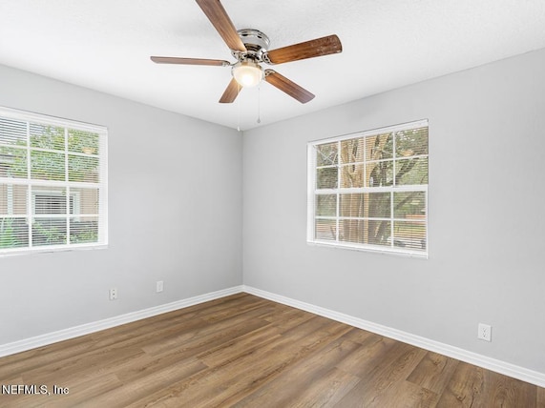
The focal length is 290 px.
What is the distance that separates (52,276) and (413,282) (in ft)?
11.6

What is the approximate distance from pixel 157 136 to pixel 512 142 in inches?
141

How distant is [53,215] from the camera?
9.18 ft

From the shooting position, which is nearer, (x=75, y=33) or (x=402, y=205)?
(x=75, y=33)

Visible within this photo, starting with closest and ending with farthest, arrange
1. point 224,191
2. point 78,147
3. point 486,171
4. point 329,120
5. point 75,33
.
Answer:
point 75,33
point 486,171
point 78,147
point 329,120
point 224,191

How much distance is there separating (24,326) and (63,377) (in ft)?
2.61

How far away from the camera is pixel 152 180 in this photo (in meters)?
3.49

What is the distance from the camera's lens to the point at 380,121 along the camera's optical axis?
122 inches

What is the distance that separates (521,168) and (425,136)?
2.65ft

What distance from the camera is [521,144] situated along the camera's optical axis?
230 cm

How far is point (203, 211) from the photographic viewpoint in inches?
159

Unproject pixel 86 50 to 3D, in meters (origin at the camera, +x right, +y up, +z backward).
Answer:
(-1.48, 1.23, -2.26)

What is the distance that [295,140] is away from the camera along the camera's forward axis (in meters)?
3.90

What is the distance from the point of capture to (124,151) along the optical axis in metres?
3.25

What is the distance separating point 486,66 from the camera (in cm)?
246

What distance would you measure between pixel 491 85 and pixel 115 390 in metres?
3.80

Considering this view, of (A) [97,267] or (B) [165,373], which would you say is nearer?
(B) [165,373]

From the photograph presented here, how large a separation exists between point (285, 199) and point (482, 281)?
2.32 metres

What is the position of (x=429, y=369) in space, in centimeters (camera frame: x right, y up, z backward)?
(130, -137, -240)

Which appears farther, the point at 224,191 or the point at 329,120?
the point at 224,191

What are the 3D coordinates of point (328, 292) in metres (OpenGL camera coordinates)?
(0.69, -1.08, -3.52)

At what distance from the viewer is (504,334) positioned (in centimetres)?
236

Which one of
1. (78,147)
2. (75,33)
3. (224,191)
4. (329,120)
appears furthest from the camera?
(224,191)
